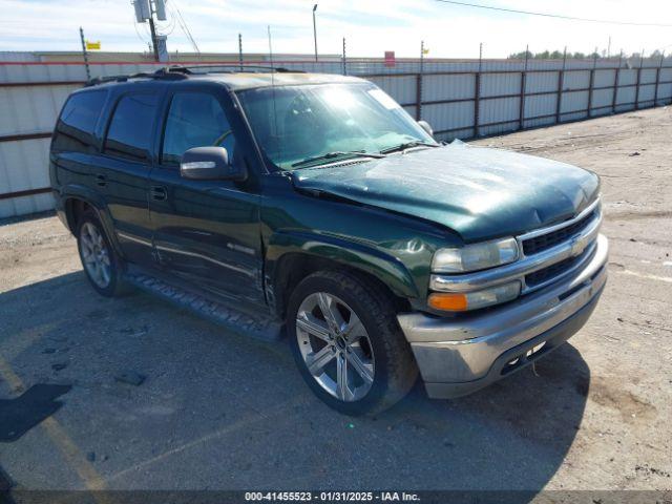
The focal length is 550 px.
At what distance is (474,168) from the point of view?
342 cm

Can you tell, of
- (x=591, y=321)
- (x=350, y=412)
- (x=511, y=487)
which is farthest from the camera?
(x=591, y=321)

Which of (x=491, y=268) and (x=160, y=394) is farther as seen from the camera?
(x=160, y=394)

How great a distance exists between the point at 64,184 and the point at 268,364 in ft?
9.92

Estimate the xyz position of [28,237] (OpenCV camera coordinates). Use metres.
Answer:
(-4.68, -0.22, 8.32)

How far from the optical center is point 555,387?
3490mm

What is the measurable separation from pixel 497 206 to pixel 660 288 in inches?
124

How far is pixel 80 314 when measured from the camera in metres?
5.13

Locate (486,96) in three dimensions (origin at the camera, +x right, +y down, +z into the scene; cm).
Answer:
(574, -594, 2078)

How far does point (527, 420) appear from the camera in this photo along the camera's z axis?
10.5ft

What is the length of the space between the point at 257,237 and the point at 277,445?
1.26 meters

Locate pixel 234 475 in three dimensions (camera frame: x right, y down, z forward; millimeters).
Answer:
(-535, 1177, 2881)

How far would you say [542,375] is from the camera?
3641 mm

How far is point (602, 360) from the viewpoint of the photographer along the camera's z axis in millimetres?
3793

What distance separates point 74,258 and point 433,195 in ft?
18.8

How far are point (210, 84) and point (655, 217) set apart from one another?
655 centimetres

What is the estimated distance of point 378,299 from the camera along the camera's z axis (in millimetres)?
2928

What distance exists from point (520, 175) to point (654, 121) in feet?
82.7

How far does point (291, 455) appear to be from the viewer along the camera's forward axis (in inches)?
119

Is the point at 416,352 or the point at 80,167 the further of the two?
the point at 80,167

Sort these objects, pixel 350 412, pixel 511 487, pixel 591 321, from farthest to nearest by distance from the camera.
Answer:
pixel 591 321, pixel 350 412, pixel 511 487

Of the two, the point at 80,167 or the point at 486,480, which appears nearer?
the point at 486,480

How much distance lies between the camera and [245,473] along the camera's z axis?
289 cm
